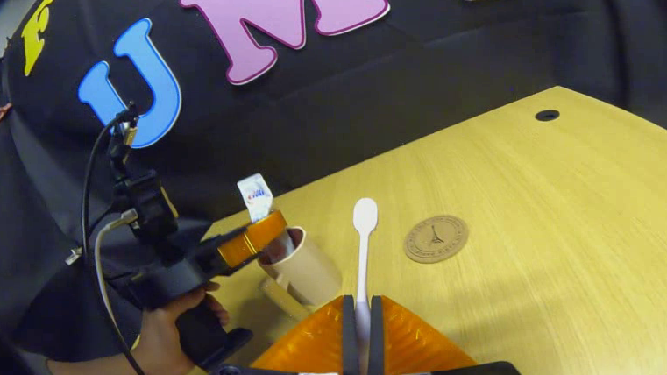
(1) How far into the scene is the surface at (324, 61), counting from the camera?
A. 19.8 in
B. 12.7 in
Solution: A
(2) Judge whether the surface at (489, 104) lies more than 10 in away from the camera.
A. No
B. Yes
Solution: B
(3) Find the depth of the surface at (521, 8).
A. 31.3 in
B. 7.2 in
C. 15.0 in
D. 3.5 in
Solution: C
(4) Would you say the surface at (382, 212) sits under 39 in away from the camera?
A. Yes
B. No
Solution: A
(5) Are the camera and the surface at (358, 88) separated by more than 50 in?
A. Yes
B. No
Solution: B
